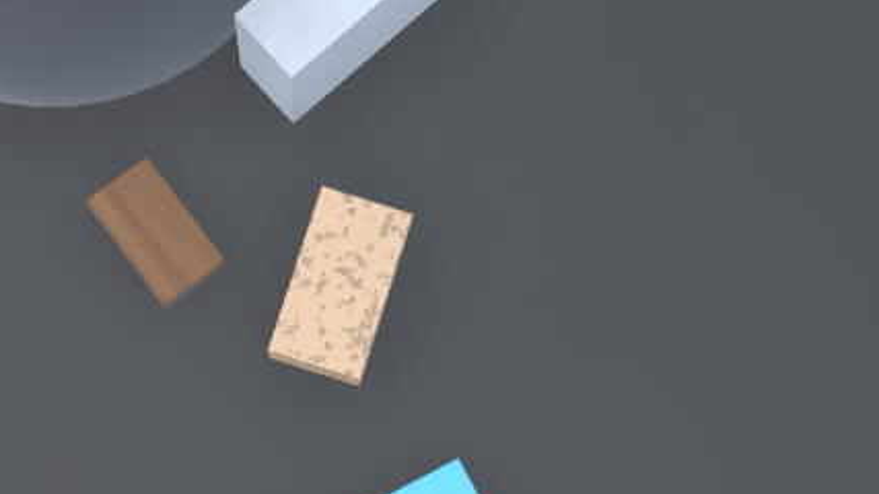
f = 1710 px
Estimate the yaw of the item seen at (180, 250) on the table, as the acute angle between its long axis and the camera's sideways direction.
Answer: 52°
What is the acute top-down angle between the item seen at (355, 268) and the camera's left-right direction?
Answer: 73°
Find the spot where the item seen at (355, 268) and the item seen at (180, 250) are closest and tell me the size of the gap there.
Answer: 2.9 cm
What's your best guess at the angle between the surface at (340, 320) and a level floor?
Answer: 0°
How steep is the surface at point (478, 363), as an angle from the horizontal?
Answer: 0°
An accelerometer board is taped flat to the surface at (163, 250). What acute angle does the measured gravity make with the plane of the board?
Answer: 90°
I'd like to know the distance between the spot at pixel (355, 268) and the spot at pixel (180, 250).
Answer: 7.5 cm
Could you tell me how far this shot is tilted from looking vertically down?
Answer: 12°
